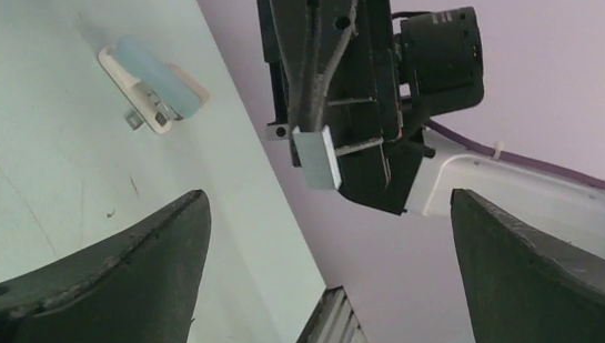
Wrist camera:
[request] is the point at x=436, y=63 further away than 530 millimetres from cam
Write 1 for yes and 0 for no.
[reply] 0
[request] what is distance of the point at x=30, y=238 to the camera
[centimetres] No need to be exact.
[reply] The point at x=30, y=238 sits about 35 centimetres away.
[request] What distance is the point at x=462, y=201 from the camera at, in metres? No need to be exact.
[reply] Approximately 0.14 metres.
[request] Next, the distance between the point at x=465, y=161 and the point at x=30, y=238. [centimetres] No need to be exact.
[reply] 32 centimetres
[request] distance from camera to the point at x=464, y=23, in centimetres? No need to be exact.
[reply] About 31 centimetres from the camera.
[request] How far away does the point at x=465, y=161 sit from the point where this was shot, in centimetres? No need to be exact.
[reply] It's about 35 centimetres away.
